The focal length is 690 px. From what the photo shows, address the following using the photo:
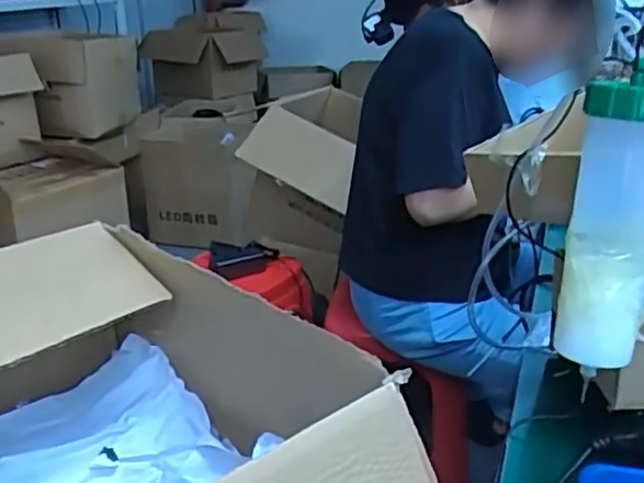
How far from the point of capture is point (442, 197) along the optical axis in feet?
3.69

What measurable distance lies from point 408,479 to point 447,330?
30.56 inches

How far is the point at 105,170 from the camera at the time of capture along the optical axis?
275.2 centimetres

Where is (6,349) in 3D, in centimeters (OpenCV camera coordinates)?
(-29.0, 9.9, 62.9)

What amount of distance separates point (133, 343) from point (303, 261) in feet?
3.15

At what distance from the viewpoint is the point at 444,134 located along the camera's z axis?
4.206 ft

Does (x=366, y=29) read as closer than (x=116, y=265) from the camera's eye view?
No

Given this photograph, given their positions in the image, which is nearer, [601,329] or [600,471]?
[601,329]

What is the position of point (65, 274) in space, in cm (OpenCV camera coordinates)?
(-27.7, 3.6, 74.2)

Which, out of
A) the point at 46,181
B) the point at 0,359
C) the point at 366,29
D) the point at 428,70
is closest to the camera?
the point at 0,359

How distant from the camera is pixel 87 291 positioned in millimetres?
719

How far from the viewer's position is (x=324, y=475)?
0.45 m

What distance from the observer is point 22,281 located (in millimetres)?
727

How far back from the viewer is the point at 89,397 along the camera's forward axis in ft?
2.79

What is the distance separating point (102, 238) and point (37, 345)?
18.7cm

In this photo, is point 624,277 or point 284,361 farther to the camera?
point 284,361

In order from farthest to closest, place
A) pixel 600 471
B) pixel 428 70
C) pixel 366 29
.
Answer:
pixel 366 29
pixel 428 70
pixel 600 471

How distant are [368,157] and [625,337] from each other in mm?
1000

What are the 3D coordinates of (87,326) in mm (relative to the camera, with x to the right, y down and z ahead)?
(-228, 82, 666)

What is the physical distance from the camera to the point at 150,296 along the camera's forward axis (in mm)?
708

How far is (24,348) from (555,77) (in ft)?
3.54

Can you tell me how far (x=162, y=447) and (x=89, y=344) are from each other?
16.5 centimetres

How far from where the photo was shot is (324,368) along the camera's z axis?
0.58 meters
